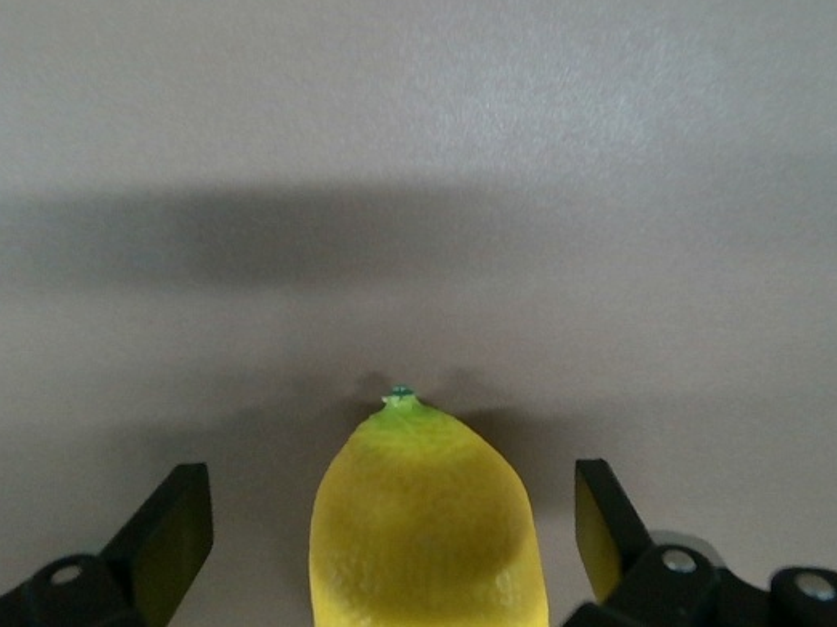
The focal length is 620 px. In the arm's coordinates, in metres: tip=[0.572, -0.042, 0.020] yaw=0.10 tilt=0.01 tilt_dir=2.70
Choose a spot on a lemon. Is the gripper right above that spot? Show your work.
Lemon: at (424, 529)
Where the gripper would land: (394, 470)
Error right in the picture ≈ 0.008 m
Error up in the picture ≈ 0.000 m
Picture right, in the arm's axes = (cos(yaw), sin(yaw)) = (cos(0.10), sin(0.10)) = (0.995, 0.100)
Picture up, in the arm's axes = (-sin(yaw), cos(yaw)) = (-0.100, 0.995)
Move = error right × picture right + error up × picture up = 0.008 × (0.995, 0.100) + 0.000 × (-0.100, 0.995) = (0.008, 0.001) m
Target = tip + move = (0.572, -0.042) + (0.008, 0.001) = (0.580, -0.041) m
Length of the move = √(0.008² + 0.001²) = 0.008 m
Lined up (within 0.02 m)? 0.008 < 0.02, so yes
